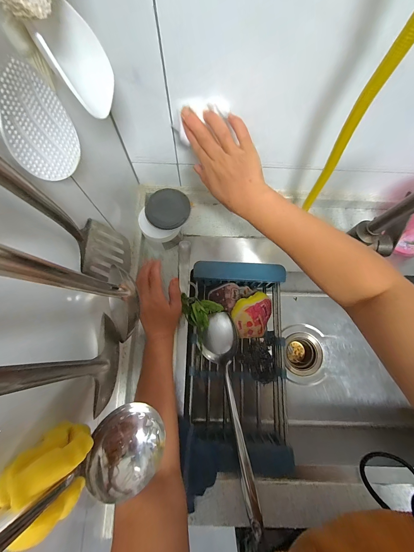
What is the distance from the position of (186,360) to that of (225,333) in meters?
0.107

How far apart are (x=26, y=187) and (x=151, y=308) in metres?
0.270

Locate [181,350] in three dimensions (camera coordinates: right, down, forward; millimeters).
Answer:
(-49, 145, 460)

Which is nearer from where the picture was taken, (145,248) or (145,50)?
(145,50)

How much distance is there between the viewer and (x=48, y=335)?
0.761ft

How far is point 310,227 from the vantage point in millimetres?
306

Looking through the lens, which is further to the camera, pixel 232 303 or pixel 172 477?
pixel 232 303

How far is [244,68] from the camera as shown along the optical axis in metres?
0.284

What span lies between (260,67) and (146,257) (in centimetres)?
35.4

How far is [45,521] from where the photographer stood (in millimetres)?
161

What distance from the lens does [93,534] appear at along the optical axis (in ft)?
1.047

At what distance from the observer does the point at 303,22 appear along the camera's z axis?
24.0 centimetres

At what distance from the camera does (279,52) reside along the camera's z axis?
268mm

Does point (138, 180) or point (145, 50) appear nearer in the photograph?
point (145, 50)

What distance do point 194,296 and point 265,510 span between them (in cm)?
38.3

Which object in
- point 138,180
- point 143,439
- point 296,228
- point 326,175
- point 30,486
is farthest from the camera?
point 138,180

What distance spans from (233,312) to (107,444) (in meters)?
0.318

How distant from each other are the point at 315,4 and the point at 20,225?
337mm

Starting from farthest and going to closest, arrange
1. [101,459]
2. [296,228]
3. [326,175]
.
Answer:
1. [326,175]
2. [296,228]
3. [101,459]

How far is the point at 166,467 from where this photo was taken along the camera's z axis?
0.280 metres

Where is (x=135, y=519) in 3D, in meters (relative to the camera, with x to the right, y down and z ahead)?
(-0.071, 0.244, 0.237)

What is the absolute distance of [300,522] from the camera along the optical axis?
1.292ft

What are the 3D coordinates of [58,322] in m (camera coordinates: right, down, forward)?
(-0.156, 0.049, 0.250)
